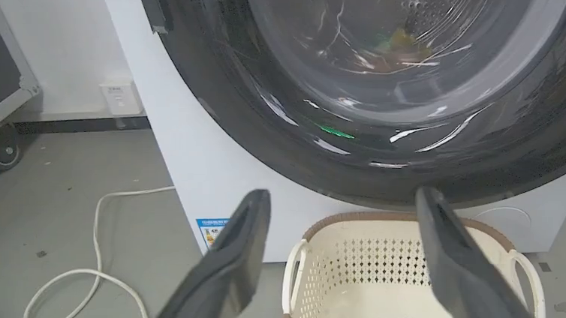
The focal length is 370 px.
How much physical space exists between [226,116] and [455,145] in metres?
0.278

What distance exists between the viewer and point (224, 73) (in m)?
0.429

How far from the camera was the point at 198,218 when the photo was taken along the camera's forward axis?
2.006ft

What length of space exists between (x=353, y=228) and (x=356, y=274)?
10.2 centimetres

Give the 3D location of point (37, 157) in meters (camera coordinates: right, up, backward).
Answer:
(-0.702, 0.003, -1.178)

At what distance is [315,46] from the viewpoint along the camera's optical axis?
457mm

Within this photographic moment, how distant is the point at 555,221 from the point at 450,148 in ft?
0.936

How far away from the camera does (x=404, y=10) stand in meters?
0.419

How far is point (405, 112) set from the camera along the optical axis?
45.1 cm

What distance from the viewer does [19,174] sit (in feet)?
3.656

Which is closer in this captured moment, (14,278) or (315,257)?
(315,257)

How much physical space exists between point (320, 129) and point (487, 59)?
0.219 meters

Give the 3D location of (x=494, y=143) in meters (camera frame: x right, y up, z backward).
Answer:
(0.252, 0.019, -0.406)

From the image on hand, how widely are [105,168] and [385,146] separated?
863mm

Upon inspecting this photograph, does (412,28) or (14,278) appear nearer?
(412,28)

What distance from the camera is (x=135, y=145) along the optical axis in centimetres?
115.1

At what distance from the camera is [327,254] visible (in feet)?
1.883

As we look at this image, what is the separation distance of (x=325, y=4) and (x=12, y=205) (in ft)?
3.106

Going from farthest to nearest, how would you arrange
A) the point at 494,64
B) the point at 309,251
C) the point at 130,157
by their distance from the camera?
the point at 130,157 > the point at 309,251 > the point at 494,64

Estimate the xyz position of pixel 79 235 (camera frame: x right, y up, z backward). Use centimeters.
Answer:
(-43.3, -16.7, -85.7)

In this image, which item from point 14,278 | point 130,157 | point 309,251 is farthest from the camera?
point 130,157

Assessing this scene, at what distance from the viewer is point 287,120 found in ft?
1.479

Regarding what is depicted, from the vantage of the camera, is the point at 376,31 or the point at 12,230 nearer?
the point at 376,31
